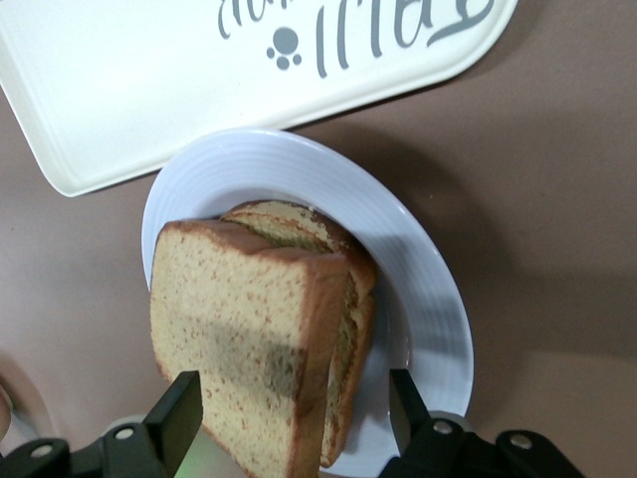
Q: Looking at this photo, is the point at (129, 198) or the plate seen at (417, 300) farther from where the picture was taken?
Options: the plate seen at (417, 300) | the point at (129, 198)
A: the point at (129, 198)
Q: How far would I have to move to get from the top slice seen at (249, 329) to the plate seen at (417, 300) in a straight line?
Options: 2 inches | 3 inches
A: 3 inches
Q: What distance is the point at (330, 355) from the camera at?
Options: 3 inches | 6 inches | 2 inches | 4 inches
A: 6 inches
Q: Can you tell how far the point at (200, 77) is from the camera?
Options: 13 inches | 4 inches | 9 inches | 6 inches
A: 9 inches
